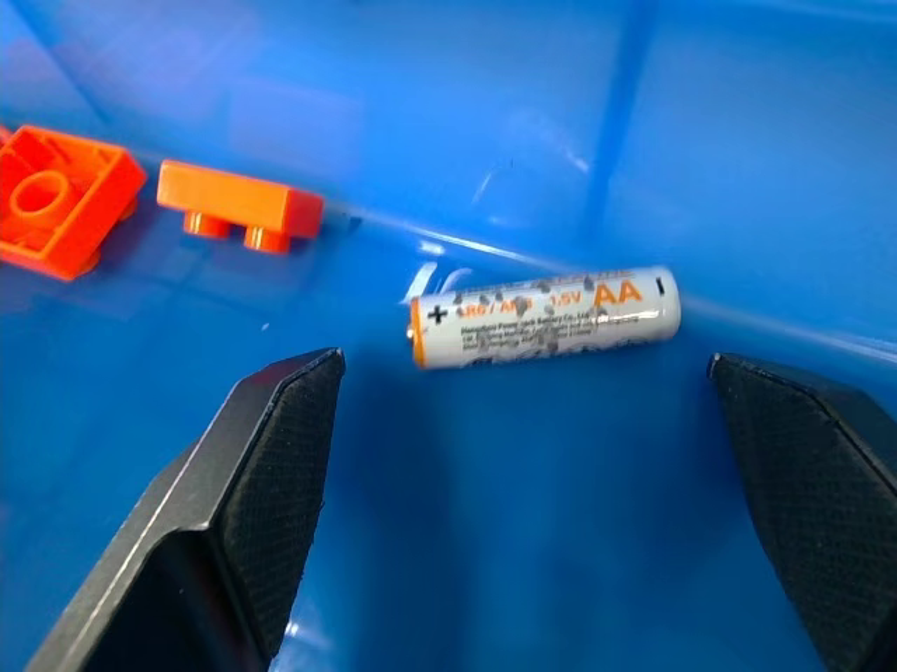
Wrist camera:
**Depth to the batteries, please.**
roughly 9.7 cm

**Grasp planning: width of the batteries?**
roughly 1.4 cm

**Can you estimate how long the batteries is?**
roughly 4.8 cm

